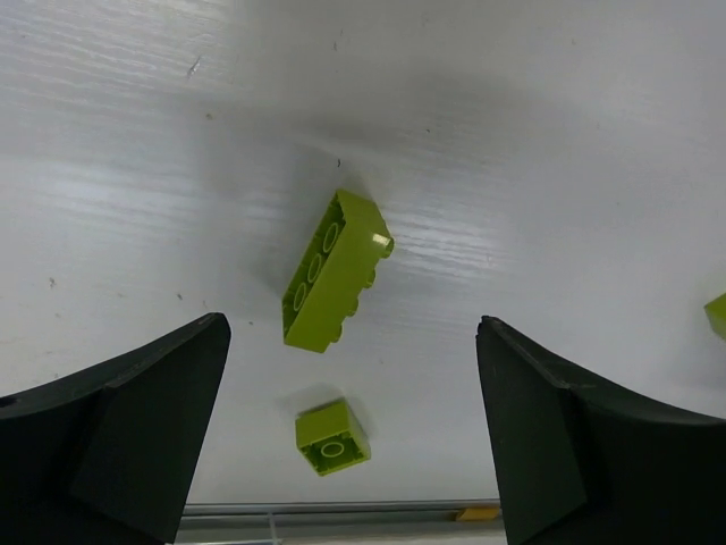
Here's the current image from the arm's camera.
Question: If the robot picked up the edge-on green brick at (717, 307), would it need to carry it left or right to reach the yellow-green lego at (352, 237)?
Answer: left

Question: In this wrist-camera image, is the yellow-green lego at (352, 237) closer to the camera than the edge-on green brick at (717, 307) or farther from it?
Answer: closer

